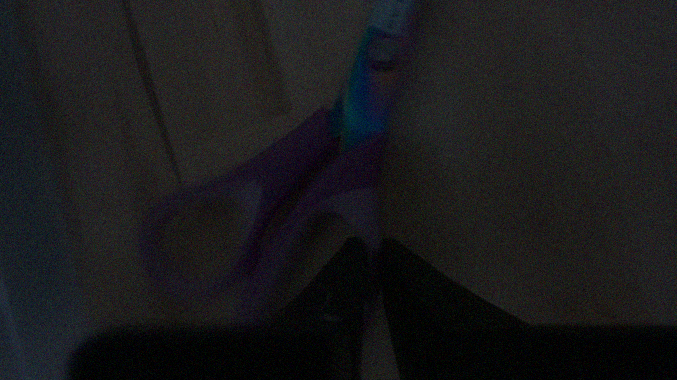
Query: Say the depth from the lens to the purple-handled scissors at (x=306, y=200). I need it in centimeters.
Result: Approximately 10.2 cm.
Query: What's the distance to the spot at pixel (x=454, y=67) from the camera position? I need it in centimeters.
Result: Approximately 10.1 cm.
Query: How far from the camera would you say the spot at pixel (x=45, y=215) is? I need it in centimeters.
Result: Approximately 11.6 cm.
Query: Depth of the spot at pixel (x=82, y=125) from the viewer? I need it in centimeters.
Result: Approximately 11.3 cm.
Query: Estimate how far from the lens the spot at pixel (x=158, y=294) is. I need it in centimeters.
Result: Approximately 11.5 cm.
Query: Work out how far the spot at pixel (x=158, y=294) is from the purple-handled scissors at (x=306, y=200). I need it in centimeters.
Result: Approximately 6.2 cm.
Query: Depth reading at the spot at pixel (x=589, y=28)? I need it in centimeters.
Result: Approximately 9.7 cm.
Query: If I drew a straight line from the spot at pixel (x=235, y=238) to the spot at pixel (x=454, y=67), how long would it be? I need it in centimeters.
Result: Approximately 8.7 cm.
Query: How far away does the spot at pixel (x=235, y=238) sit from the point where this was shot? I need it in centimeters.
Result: Approximately 11.4 cm.
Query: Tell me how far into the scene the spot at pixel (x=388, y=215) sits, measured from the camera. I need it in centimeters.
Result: Approximately 10.5 cm.
